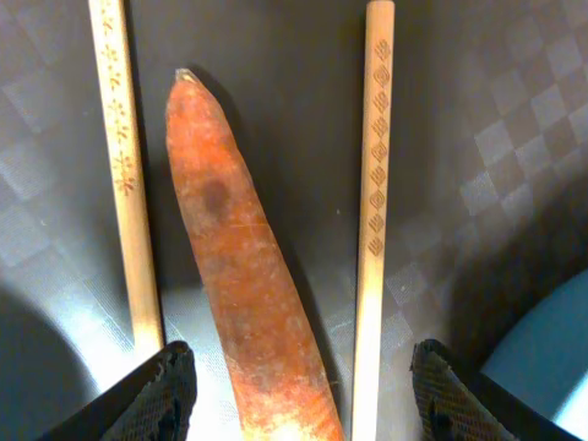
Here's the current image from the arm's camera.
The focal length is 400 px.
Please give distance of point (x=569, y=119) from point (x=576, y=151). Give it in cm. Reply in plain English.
Going straight from point (x=569, y=119) to point (x=576, y=151) covers 1.2cm.
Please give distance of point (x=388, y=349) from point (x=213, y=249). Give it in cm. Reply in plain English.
Going straight from point (x=388, y=349) to point (x=213, y=249) covers 7.4cm.
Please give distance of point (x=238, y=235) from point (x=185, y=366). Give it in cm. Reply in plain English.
Going straight from point (x=238, y=235) to point (x=185, y=366) covers 3.5cm.
